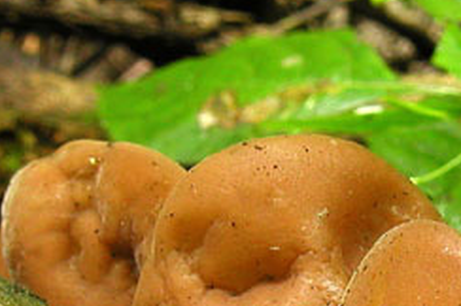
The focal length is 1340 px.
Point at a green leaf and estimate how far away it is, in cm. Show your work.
Position in the image: (235, 91)
Edges: (106, 129), (371, 50)
Apparent size = sqrt((371 - 106)^2 + (129 - 50)^2) = 277 px
Physical size: about 6.2 cm
Depth = focal length * physical size / apparent size = 1340 * 6.2 / 277 = 30.0 cm
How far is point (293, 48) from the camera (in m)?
0.31
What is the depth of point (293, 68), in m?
0.30
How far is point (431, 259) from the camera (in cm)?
16.9
